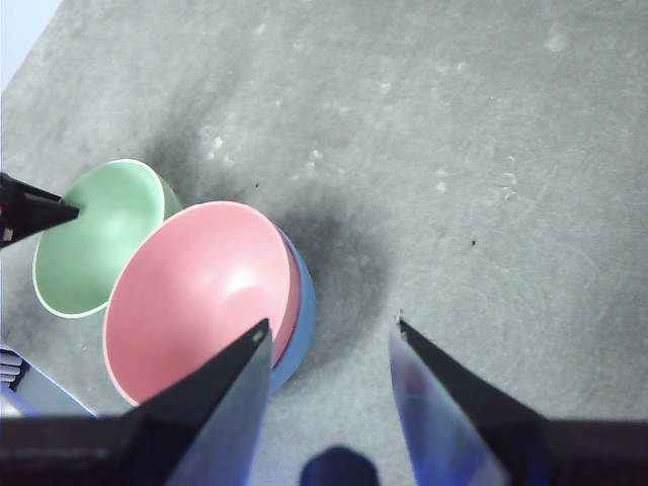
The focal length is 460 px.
- How far is the red bowl at (192, 294) from the point at (535, 222)?
Options: 275 mm | 177 mm
- 275 mm
- How far is the point at (371, 123) from the point at (151, 378)?
Options: 280 mm | 175 mm
- 280 mm
- How far is the point at (419, 156) from the point at (577, 280)?
Options: 156 mm | 343 mm | 71 mm | 753 mm
- 156 mm
- How far is the point at (238, 209) from the point at (603, 181)?
Options: 153 mm | 260 mm
- 260 mm
- Could you check if the point at (535, 222) is closer to the camera than 400 mm?
Options: No | Yes
- Yes
- Which has the larger depth value, the point at (238, 209) or the red bowl at (192, 294)?
Options: the point at (238, 209) | the red bowl at (192, 294)
- the red bowl at (192, 294)
